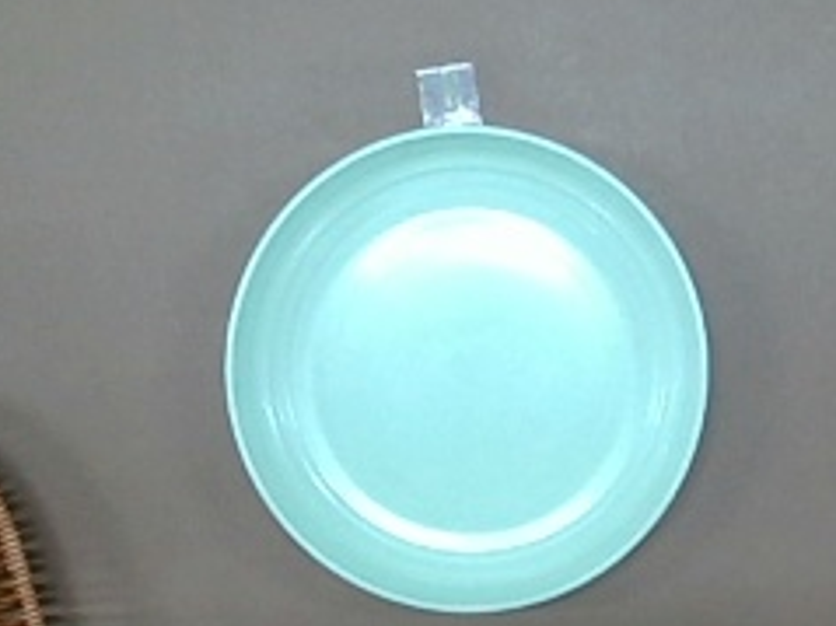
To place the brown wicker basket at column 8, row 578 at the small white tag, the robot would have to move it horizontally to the right in the image.
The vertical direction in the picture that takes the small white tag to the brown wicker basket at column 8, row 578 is down.
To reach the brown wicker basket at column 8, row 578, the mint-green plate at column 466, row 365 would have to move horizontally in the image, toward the left.
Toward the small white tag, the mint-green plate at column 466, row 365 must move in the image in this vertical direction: up.
